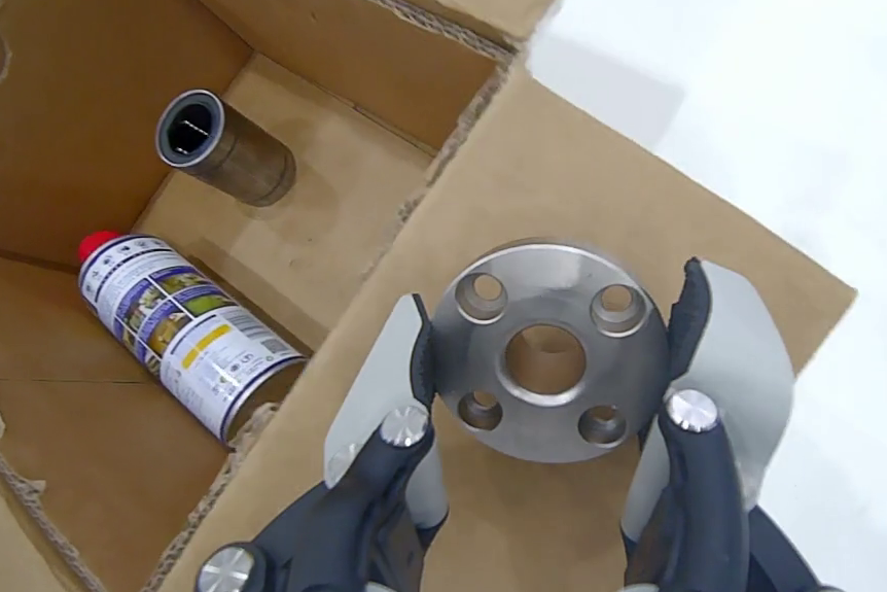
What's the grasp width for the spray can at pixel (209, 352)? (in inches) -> 2.4 in
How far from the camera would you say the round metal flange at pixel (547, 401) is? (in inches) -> 4.3 in
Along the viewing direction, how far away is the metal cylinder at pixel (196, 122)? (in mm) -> 312 mm
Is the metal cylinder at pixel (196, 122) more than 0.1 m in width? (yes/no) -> No
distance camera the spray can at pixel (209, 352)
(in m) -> 0.275 m
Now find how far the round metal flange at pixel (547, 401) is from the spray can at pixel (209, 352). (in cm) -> 24.3 cm
